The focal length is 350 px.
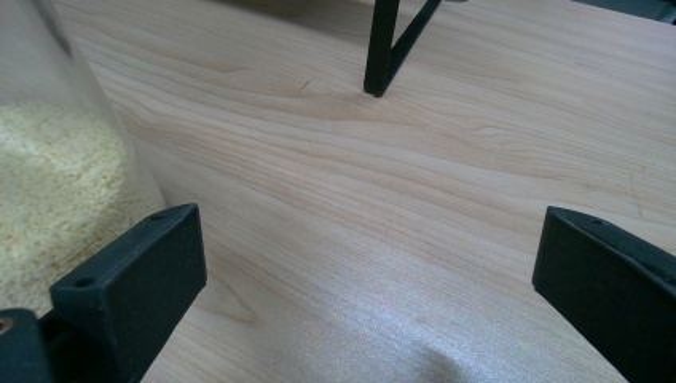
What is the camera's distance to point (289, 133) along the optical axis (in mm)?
172

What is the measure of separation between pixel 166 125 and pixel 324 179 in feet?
0.271

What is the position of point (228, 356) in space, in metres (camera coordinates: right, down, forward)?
(-0.034, 0.051, 0.107)

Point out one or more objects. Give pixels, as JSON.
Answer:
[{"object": "jar wall", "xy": [56, 160]}]

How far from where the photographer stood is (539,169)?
6.91 inches

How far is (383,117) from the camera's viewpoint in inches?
7.39

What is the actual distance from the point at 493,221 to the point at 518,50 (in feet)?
0.560

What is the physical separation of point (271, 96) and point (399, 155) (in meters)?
0.077

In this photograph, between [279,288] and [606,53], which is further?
[606,53]

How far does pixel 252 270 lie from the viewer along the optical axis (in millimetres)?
126

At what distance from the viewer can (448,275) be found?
13.2 cm

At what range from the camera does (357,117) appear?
186 millimetres

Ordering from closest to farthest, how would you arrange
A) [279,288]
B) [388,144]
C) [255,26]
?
[279,288]
[388,144]
[255,26]

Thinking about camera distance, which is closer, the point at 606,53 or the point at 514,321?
the point at 514,321

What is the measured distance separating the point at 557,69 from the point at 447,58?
0.081 metres

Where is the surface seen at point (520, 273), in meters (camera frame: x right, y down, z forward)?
(0.073, 0.032, 0.137)

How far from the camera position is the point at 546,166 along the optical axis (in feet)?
0.583

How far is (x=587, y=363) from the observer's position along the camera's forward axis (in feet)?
0.386
